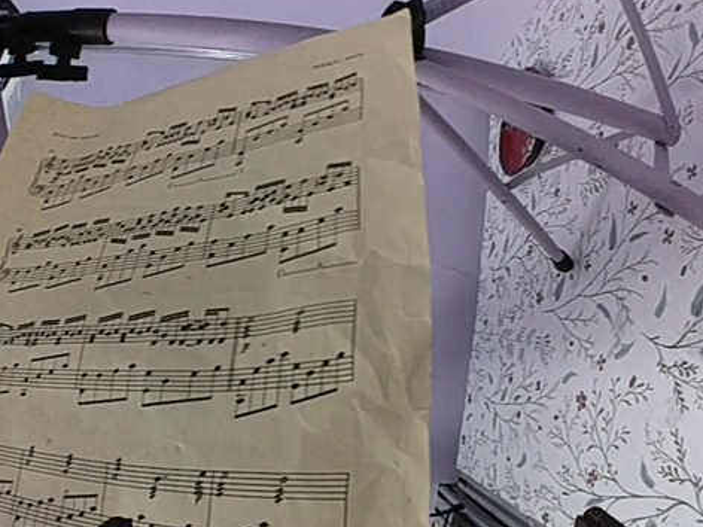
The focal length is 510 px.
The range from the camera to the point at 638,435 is 0.336 meters.
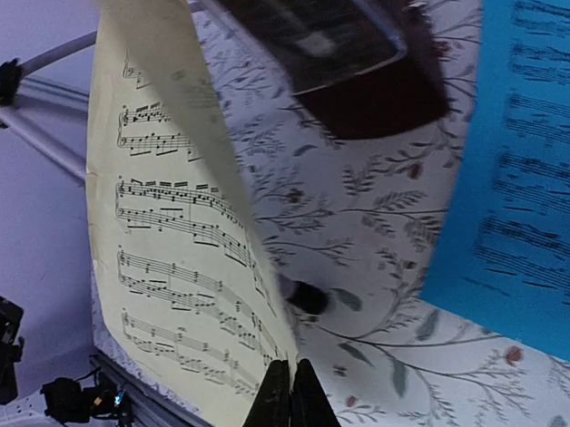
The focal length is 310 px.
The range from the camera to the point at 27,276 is 0.578 meters.
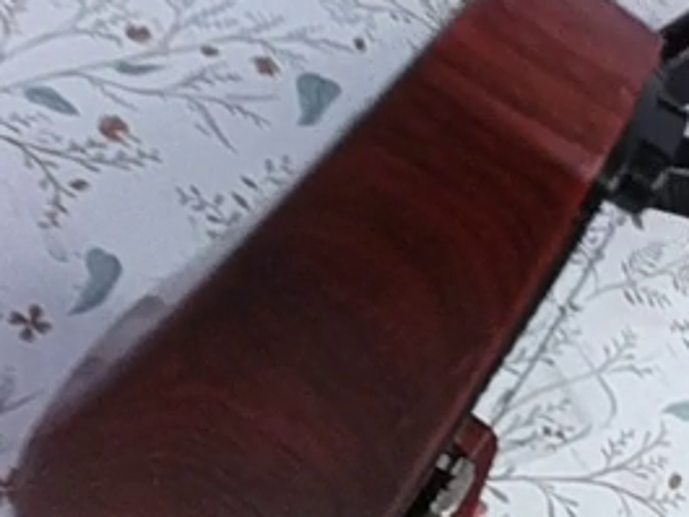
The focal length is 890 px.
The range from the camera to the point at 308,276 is 0.123 meters.
